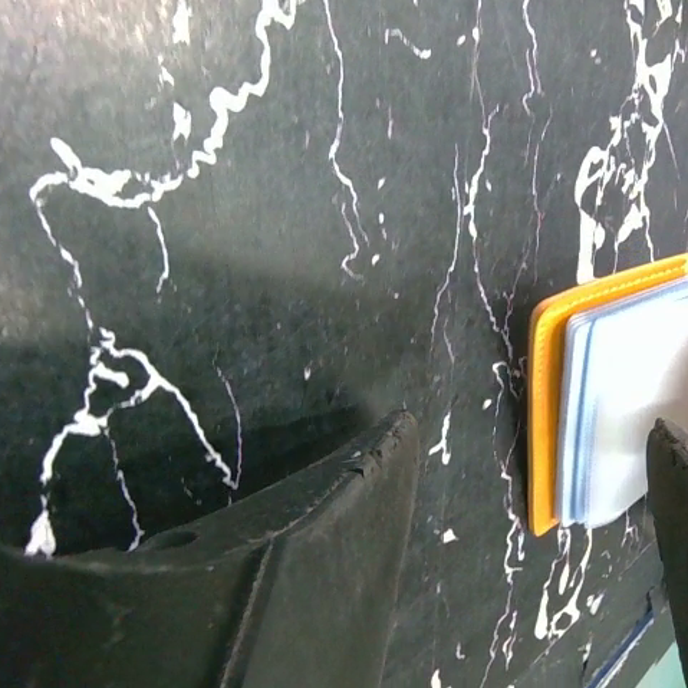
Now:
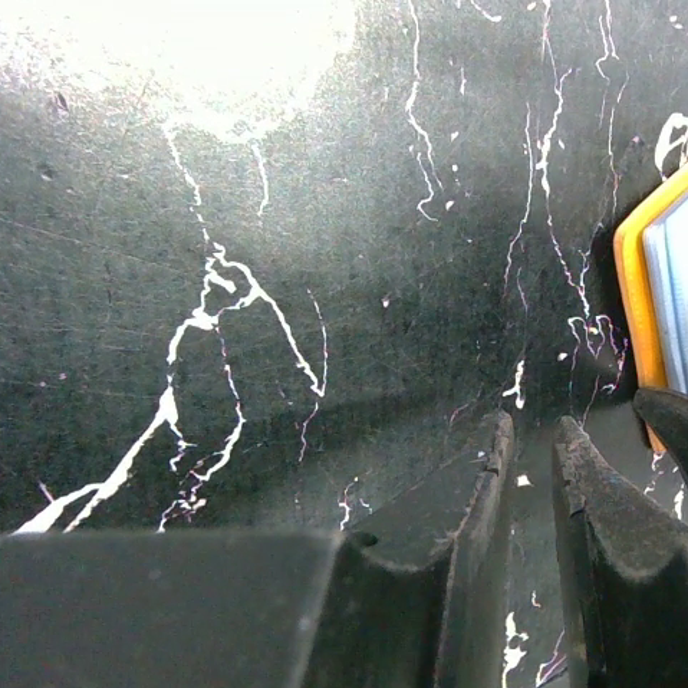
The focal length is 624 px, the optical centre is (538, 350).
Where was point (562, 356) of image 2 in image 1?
[487, 404]
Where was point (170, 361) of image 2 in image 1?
[44, 480]
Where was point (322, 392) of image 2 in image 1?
[236, 484]
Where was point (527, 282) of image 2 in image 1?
[454, 332]
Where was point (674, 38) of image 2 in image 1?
[593, 72]
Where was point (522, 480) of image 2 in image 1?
[448, 535]
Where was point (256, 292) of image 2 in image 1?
[155, 381]
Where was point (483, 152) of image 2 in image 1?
[411, 199]
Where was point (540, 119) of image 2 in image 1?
[468, 161]
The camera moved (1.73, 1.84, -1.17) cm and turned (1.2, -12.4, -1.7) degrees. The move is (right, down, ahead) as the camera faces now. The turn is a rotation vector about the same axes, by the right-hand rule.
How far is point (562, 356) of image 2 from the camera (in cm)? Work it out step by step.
Same point in image 1: (487, 404)
Lens distortion: small
Corrected for the turn = (487, 404) rotated by (-1.2, 12.4, 1.7) degrees = (621, 418)
Shift in y = 418 - 356 = 62 px
Pixels from centre = 418 - 350 = 68 px
Depth = (focal length * move down - pixels from centre * move ahead) / shift = (624 * 1.84 - 68 * (-1.17)) / 62 = (1148.16 - (-79.56)) / 62 = 1227.72 / 62 = 19.8 cm
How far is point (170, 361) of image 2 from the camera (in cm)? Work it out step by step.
Same point in image 1: (44, 480)
Lens distortion: too large to triangulate
Estimated depth ~ 12.3 cm
